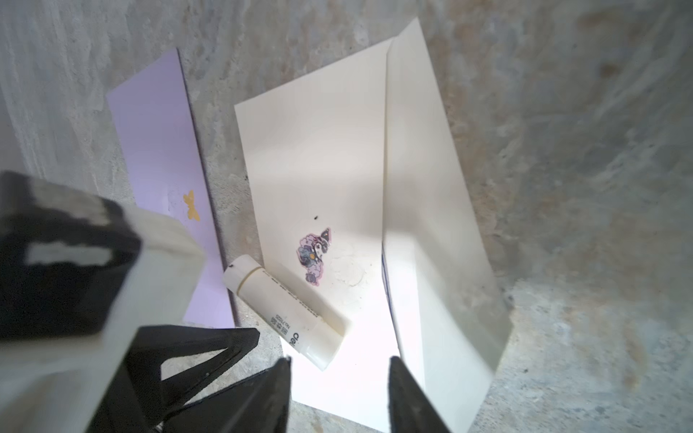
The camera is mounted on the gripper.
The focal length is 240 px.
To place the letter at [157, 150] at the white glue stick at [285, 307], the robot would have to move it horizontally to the right in the image.
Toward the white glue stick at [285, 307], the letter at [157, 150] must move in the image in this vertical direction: down.
